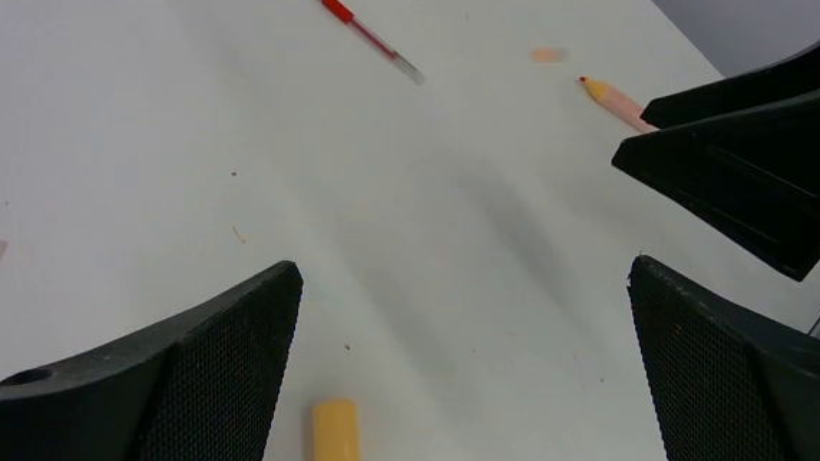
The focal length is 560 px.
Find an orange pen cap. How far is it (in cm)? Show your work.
Location: (333, 443)
Opposite edges: (313, 444), (359, 444)
Apparent size = 359 - 313 = 46 px
Actual size ~ 2.4 cm
Distance from the camera = focal length * actual size / apparent size = 560 * 2.4 / 46 = 29.2 cm
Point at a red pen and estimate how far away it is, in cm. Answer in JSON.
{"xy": [366, 27], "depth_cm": 48.0}
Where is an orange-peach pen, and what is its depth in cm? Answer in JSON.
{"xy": [614, 100], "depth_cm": 55.1}
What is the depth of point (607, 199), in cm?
48.6
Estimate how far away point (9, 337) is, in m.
0.278
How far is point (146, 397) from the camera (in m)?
0.079
